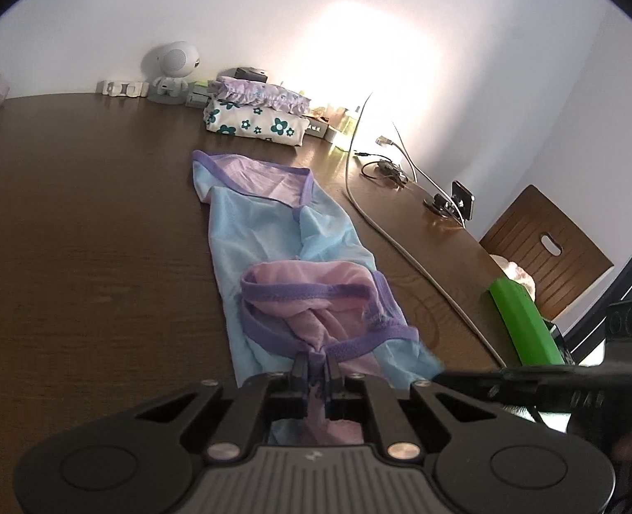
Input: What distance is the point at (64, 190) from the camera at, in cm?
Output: approx. 20.5 cm
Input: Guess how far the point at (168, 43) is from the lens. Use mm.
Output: approx. 459 mm
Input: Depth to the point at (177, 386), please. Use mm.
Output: approx. 132 mm
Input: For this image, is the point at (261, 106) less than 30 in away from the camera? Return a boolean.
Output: true
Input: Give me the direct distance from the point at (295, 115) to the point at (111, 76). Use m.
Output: approx. 0.426 m
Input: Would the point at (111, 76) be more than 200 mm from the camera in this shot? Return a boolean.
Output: true
